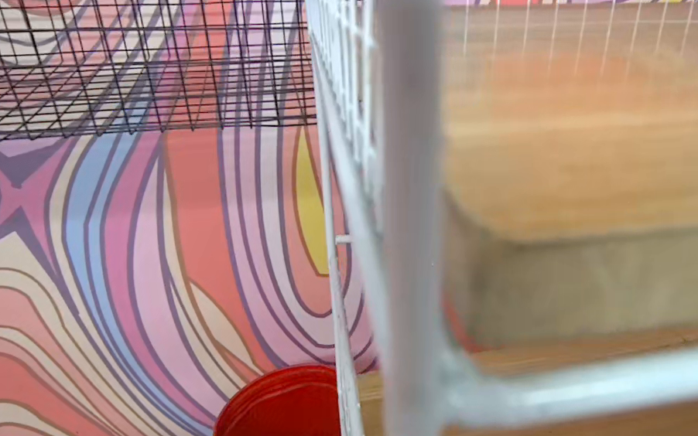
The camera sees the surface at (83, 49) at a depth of sixteen inches.
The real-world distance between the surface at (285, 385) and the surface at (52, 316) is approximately eight inches.
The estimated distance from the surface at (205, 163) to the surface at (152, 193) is two inches.
